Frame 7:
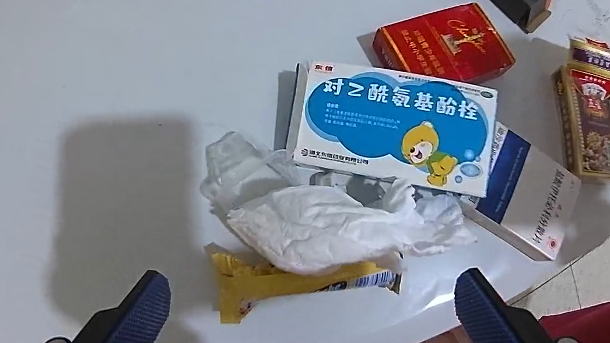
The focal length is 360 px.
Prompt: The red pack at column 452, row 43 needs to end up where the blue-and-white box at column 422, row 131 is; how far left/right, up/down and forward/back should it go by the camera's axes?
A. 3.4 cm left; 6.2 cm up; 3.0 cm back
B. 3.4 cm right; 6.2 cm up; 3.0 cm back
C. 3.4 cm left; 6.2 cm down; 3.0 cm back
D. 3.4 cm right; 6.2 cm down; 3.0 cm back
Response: C

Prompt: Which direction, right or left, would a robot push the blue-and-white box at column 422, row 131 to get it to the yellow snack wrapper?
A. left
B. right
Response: A

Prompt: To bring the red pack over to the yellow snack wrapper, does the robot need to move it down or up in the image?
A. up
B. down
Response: B

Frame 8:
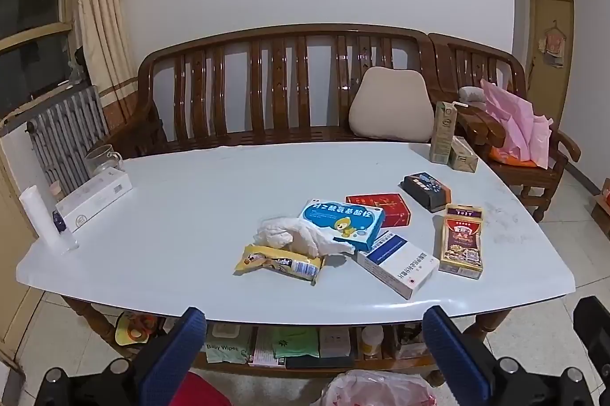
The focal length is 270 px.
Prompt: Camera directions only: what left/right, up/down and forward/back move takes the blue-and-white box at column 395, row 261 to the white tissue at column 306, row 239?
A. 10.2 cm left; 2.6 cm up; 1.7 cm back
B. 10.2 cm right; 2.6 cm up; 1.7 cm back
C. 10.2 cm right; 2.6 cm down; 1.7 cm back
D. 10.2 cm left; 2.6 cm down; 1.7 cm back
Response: A

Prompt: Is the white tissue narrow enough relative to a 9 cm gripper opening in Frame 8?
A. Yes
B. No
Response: A

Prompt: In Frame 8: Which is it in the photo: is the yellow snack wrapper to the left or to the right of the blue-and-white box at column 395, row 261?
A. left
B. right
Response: A

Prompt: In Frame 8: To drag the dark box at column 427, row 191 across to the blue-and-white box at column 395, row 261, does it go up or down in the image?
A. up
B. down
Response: B

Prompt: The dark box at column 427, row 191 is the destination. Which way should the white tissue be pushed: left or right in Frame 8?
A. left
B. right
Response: B

